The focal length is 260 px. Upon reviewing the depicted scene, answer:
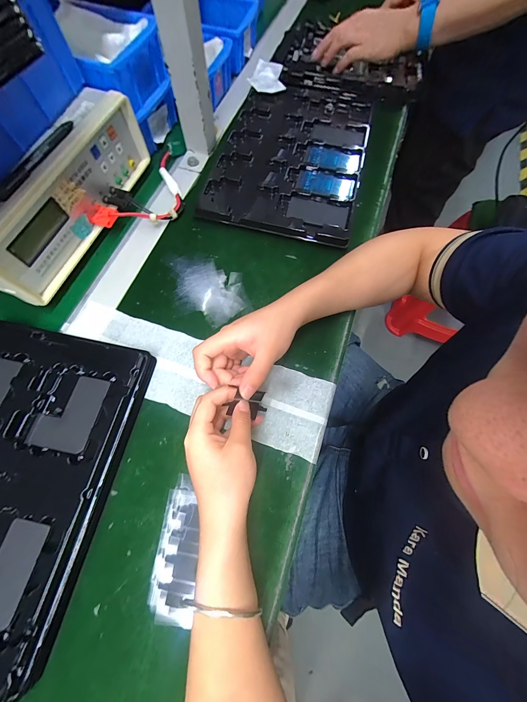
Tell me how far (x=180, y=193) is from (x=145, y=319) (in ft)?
0.725

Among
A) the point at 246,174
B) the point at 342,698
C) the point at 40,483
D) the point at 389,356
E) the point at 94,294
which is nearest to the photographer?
the point at 40,483

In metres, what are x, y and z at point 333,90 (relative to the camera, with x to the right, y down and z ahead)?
(0.125, -0.467, 0.474)

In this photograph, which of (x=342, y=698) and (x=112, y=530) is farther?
(x=342, y=698)

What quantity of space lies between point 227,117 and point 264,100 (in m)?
0.071

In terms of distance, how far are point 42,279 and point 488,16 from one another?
69.0cm

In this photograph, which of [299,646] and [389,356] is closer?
[299,646]

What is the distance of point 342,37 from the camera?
1.407 ft

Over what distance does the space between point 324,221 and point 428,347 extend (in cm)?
96.6

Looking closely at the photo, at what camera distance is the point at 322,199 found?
396mm

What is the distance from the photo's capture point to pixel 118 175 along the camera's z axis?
0.379 meters

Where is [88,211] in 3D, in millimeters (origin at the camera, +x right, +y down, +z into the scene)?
(-238, -190, 359)

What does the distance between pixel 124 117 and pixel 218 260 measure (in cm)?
22.4

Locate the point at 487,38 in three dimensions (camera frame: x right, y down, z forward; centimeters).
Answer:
(33.4, -46.5, 39.3)

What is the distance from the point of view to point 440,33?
0.402 metres

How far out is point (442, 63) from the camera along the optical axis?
43.7 centimetres

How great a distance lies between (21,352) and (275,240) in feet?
1.111

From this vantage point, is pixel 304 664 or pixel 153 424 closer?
pixel 153 424

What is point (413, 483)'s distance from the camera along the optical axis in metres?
0.257

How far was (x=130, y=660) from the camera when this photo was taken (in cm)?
22.9

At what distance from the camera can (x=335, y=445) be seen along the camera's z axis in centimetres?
51.7

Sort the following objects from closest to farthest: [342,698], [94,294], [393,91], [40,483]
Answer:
1. [40,483]
2. [94,294]
3. [393,91]
4. [342,698]

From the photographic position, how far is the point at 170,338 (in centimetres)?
33.7
